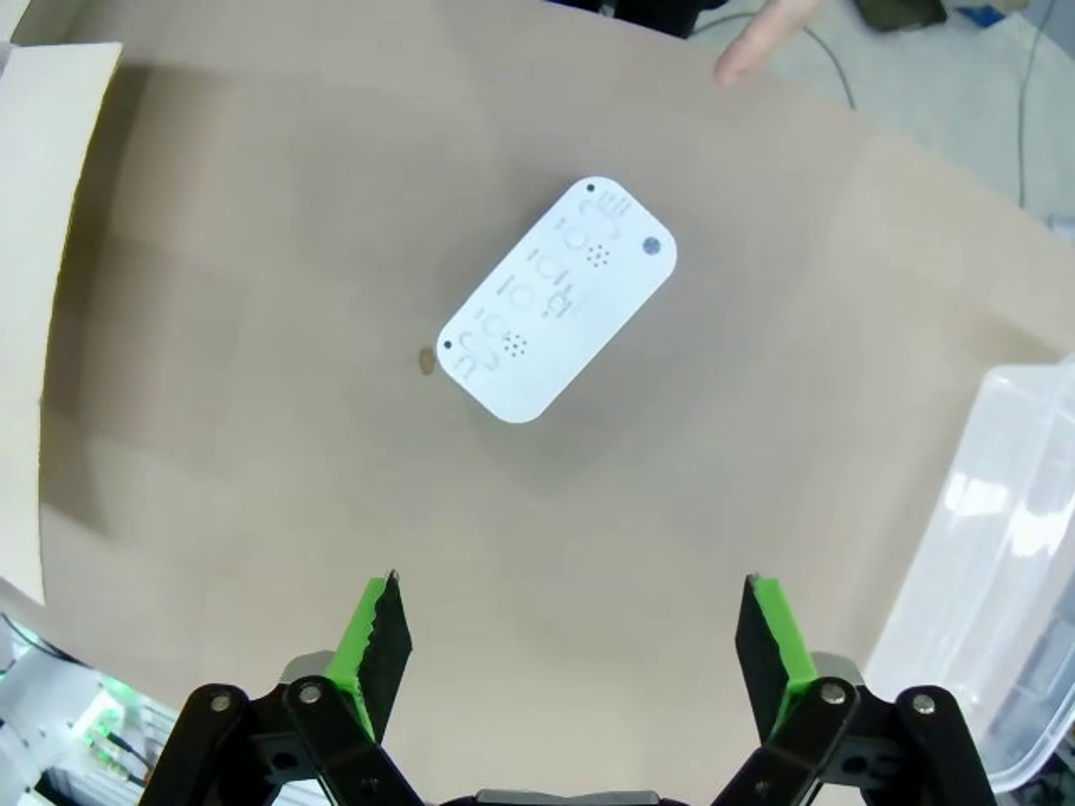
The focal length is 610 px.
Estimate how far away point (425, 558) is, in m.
0.39
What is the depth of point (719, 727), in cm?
42.0
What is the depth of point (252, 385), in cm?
36.9
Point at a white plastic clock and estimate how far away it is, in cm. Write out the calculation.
Location: (595, 256)
Edges: (470, 392), (642, 206)
Apparent span = sqrt((642 - 470)^2 + (392 - 206)^2) = 253 px
Real span: about 13.4 cm
Distance from the camera = focal length * real span / apparent span = 610 * 13.4 / 253 = 32.3 cm
